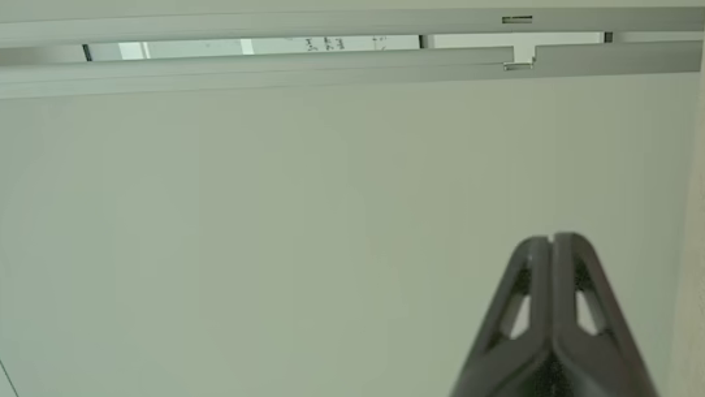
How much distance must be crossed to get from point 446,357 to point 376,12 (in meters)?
0.472

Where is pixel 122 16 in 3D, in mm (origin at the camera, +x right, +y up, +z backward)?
(-239, 196, -776)

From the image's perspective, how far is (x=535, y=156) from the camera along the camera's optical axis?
0.755 meters

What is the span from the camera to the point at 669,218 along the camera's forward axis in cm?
75.5

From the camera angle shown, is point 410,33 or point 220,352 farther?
point 220,352

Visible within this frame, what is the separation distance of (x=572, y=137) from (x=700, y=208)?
35.9 centimetres

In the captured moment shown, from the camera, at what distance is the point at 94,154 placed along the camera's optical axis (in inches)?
32.72

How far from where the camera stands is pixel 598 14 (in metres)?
0.682

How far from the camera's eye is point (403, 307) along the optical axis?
870mm

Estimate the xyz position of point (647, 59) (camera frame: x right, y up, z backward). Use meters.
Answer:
(0.332, 0.162, -0.683)

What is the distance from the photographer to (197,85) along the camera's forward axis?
2.544 feet

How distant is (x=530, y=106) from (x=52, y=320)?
2.194 feet

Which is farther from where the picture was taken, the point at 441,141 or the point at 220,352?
the point at 220,352

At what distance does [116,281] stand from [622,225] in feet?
2.106

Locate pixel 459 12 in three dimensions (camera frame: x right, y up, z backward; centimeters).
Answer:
(11.8, 20.8, -71.3)

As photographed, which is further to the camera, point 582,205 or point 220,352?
point 220,352

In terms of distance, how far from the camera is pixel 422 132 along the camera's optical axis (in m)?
0.764

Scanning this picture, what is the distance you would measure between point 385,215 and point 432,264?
0.092 meters

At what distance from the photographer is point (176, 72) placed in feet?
2.537

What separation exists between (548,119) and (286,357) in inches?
18.86

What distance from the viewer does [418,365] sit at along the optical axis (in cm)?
90.7
